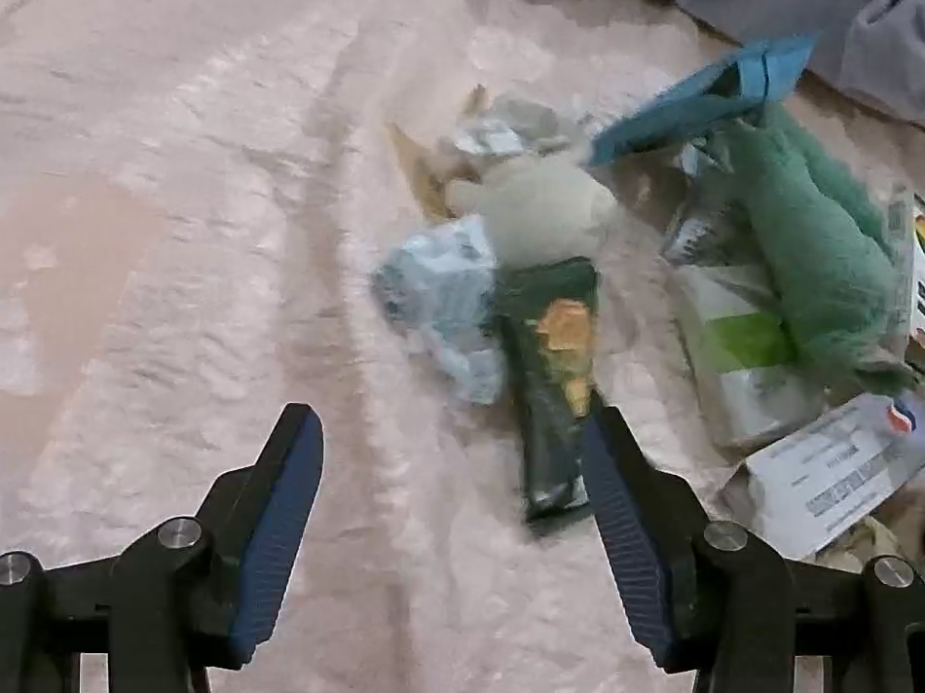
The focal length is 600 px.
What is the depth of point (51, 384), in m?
0.188
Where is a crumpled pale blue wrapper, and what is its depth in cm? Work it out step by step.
Position in the image: (444, 294)
Edges: (419, 233), (486, 405)
Apparent span = sqrt((486 - 419)^2 + (405 - 233)^2) = 185 px
Actual span ≈ 6.3 cm
Distance from the camera = focal length * actual span / apparent span = 600 * 6.3 / 185 = 20.4 cm
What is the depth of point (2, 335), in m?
0.196
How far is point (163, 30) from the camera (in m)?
0.326
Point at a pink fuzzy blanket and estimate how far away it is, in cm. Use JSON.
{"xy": [147, 187], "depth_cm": 25.2}
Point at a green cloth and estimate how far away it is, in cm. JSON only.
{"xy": [819, 236], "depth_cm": 19.7}
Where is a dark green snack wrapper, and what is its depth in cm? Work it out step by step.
Position in the image: (556, 382)
Edges: (544, 263), (544, 521)
Apparent span = 521 - 263 = 258 px
Actual span ≈ 8.7 cm
Distance from the camera = focal length * actual span / apparent span = 600 * 8.7 / 258 = 20.2 cm
